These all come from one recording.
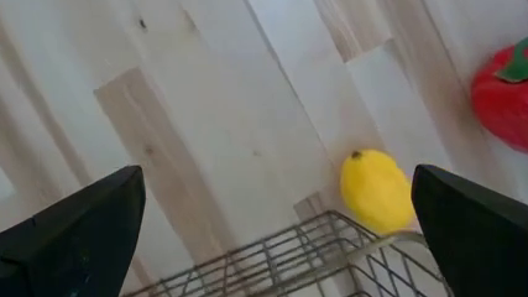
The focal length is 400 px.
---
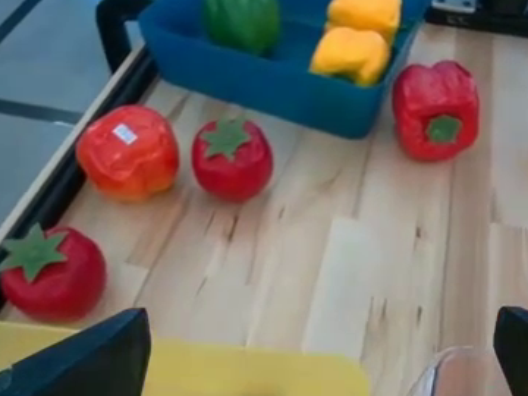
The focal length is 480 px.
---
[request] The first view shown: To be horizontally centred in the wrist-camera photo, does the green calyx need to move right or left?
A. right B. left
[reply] B
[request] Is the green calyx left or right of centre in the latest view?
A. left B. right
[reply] A
